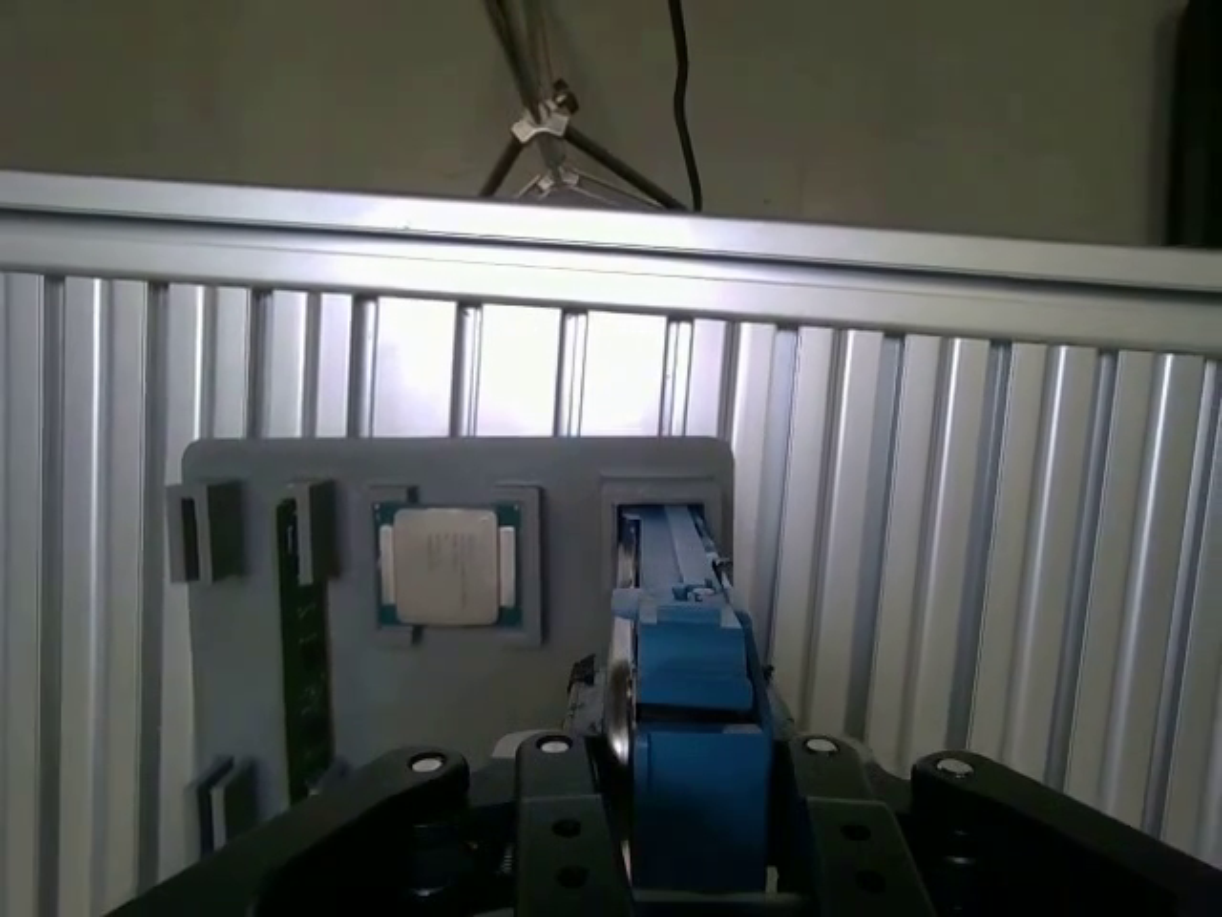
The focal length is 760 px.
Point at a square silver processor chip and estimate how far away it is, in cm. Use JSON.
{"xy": [443, 583], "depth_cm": 27.3}
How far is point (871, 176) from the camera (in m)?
1.098
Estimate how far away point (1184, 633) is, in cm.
29.6
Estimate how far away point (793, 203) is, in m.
1.099
